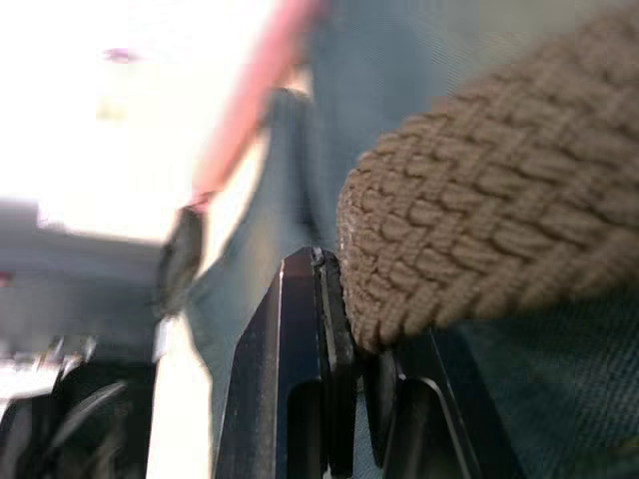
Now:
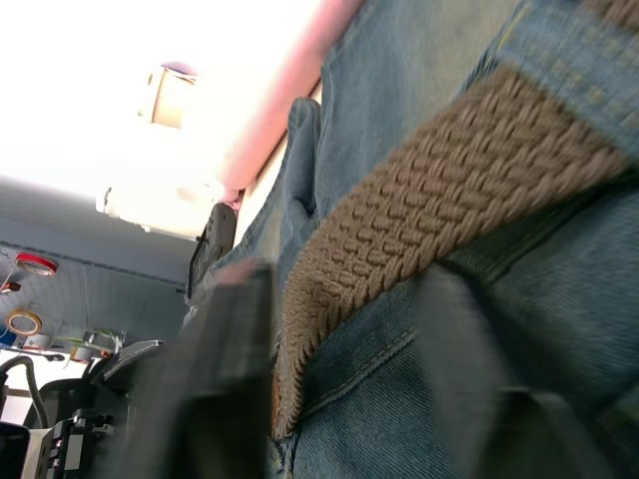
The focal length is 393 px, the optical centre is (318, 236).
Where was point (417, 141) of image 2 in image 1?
moved
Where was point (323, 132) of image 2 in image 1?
[318, 154]
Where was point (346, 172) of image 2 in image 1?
hidden
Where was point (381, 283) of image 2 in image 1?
moved
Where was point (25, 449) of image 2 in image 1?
out of view
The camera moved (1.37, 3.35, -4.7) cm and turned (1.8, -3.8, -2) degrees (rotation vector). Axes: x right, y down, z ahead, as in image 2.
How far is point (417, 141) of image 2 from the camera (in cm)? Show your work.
Match in image 1: it moved, so can't triangulate
Estimated depth ≈ 8.3 cm
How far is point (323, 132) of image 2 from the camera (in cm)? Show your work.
Match in image 1: (318, 154)
Lens distortion: small
With the camera's turn undone = (318, 154) rotated by (-1.8, 3.8, 2) degrees = (347, 167)
Disparity in y = 167 − 132 = 35 px
Pixels from centre = 167 − 236 = -69 px
Depth = (focal length × move down − pixels from centre × move ahead) / disparity = (393 × 3.35 − (-69) × (-4.7)) / 35 = (1316.55 − 324.3) / 35 = 992.25 / 35 = 28.4 cm
